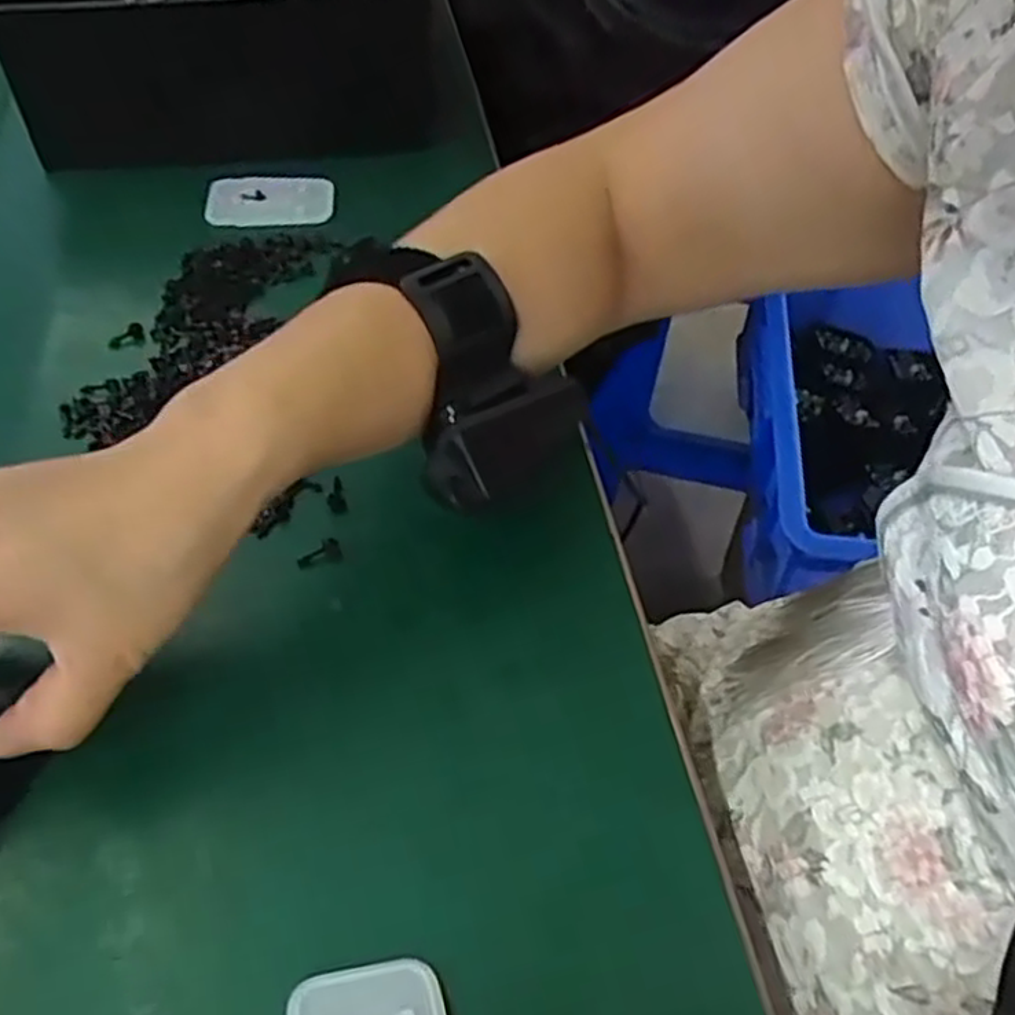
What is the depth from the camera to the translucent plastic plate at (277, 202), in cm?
49.9
